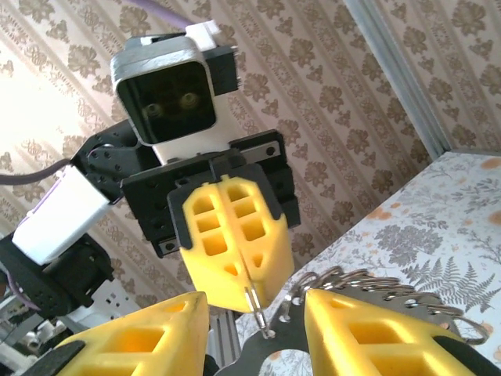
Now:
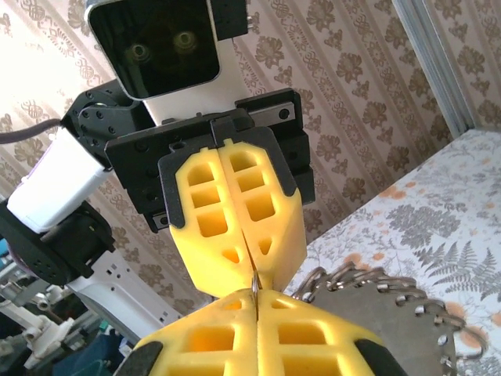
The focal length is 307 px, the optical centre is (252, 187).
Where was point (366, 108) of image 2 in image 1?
[349, 135]
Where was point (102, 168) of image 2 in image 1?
[107, 201]
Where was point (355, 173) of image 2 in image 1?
[342, 197]
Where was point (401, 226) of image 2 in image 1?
[388, 246]
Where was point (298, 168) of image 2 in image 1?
[284, 196]
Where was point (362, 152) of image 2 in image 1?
[348, 176]
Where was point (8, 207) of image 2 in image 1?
[13, 240]
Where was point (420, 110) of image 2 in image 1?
[400, 136]
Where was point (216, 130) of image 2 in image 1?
[214, 167]
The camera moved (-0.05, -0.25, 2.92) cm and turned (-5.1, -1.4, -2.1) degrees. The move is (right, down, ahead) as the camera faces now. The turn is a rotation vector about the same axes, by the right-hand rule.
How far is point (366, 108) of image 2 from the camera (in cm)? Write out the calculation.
Match in image 1: (349, 135)
Lens distortion: small
With the camera's turn undone = (349, 135) rotated by (5.1, 1.4, 2.1) degrees = (362, 110)
Parallax in x = 362 - 366 = -4 px, too small to triangulate
Estimated depth ≈ 75.9 cm
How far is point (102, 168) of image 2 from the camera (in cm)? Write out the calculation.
Match in image 1: (107, 201)
Lens distortion: small
With the camera's turn undone = (107, 201) rotated by (5.1, 1.4, 2.1) degrees = (116, 169)
Parallax in x = 116 - 102 = 14 px
Pixels from centre = 116 - 252 = -136 px
Depth = (focal length × move right - pixels from centre × move ahead) / parallax = (307 × (-0.05) - (-136) × 2.92) / 14 = (-15.35 - (-397.12)) / 14 = 381.77 / 14 = 27.3 cm
